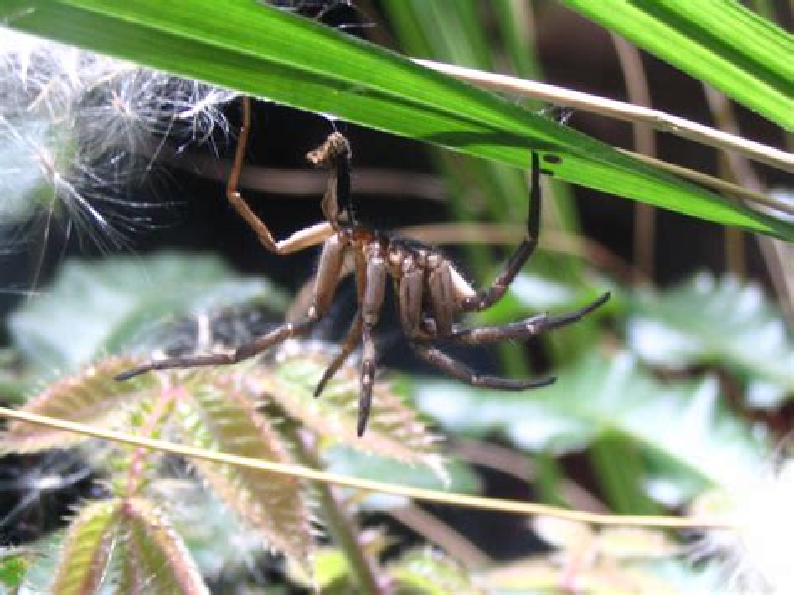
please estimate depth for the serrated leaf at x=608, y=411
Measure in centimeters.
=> 21.3cm
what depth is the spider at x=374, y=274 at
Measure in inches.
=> 6.3in
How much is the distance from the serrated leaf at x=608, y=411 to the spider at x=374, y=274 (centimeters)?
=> 6.3cm
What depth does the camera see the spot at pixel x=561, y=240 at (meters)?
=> 0.263m
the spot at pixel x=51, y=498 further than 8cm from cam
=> yes
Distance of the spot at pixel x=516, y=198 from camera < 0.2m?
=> no
